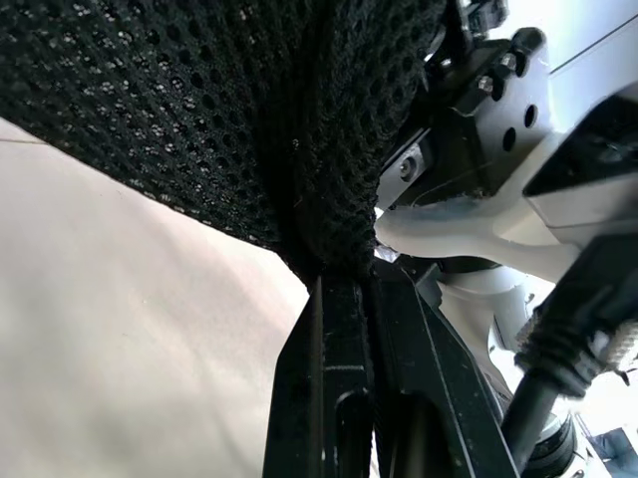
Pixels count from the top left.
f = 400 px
### Estimate how far from the lens pixel (340, 170) is.
Approx. 0.072 m

### How far away does pixel (586, 224) sit from the point where this was shot?
Approx. 0.086 m

### Of pixel (237, 99) and pixel (255, 267), which has the smaller depth?
Pixel (237, 99)

### Estimate how far from the lens pixel (506, 54) is.
Approx. 0.102 m

### From the viewpoint of this shot, is pixel (623, 214) under 0.04 m away? Answer yes or no.
No

### Are the camera and pixel (342, 87) separated by more than 0.03 m? Answer yes or no.
Yes

